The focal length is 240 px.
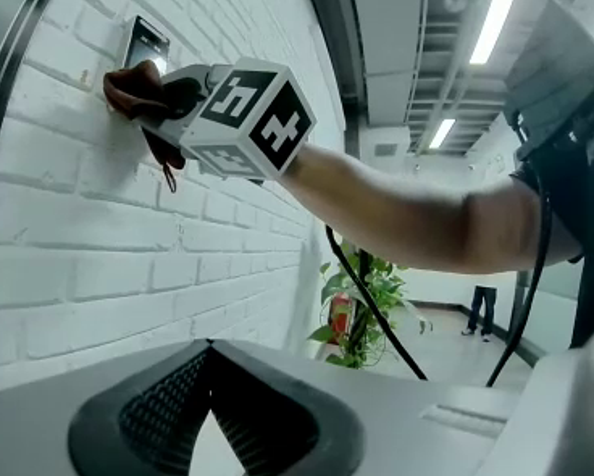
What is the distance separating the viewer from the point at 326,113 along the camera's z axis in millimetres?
2018

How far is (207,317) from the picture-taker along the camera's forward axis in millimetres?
490

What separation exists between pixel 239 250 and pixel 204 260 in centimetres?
15.8

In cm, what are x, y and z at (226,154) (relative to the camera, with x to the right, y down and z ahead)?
(-5.1, -6.5, 17.5)

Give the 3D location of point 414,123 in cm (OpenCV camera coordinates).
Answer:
(213.1, -191.8, 412.4)

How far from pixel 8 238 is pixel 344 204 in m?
0.349

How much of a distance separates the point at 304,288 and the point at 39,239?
1320 mm

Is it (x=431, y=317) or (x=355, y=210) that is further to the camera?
(x=431, y=317)

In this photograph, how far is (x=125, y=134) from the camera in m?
0.249

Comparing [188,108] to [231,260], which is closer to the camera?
[188,108]

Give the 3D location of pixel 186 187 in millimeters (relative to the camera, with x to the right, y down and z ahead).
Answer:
(-189, -89, 388)

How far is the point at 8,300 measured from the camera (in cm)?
12.5

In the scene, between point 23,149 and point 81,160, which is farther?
point 81,160

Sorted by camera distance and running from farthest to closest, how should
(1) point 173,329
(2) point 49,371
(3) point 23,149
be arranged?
(1) point 173,329 → (2) point 49,371 → (3) point 23,149

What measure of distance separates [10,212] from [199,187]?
31.9cm

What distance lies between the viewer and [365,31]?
6.345ft

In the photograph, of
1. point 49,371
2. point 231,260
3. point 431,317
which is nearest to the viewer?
point 49,371

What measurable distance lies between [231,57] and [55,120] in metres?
0.481

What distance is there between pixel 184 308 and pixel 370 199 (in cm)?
36.0

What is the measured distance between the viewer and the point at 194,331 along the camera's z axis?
1.468ft

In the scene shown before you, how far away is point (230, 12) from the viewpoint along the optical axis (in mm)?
475

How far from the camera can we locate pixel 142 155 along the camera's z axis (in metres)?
0.284

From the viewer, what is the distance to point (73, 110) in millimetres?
173
